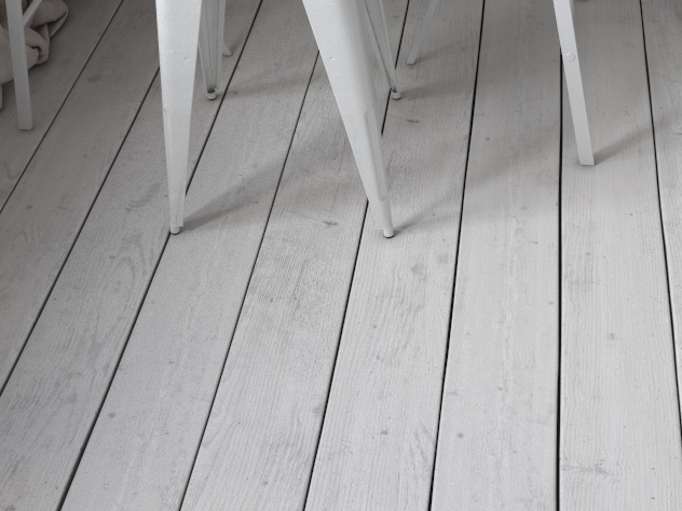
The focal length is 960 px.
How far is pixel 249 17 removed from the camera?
86.6 inches

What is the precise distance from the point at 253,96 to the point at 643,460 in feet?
3.52

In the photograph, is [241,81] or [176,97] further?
[241,81]

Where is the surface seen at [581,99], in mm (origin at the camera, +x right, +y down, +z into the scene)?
(424, -275, 1686)

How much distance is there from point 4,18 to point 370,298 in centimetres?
108

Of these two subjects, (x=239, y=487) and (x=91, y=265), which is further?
(x=91, y=265)

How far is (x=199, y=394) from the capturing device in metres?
1.50

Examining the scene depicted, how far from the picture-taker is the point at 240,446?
1.43 metres

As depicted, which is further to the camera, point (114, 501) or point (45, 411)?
point (45, 411)

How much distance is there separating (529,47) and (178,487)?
1209mm

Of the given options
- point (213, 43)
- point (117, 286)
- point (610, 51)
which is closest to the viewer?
point (117, 286)

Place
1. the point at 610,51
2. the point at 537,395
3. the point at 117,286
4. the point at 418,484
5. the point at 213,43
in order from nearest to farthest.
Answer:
the point at 418,484 < the point at 537,395 < the point at 117,286 < the point at 213,43 < the point at 610,51

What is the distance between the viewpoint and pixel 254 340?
5.14 ft

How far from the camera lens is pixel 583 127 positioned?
5.68ft

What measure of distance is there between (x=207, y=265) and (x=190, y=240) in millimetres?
73

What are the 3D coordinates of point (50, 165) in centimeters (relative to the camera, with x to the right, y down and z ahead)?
(-58, -18, 189)

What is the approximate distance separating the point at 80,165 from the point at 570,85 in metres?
0.95

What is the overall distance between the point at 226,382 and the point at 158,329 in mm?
165

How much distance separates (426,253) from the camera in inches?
65.8

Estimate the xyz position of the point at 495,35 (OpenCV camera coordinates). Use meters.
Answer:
(0.34, -0.49, 2.09)

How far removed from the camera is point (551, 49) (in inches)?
80.7

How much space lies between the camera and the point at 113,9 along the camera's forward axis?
2.26 metres

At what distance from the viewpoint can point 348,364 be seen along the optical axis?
1523mm
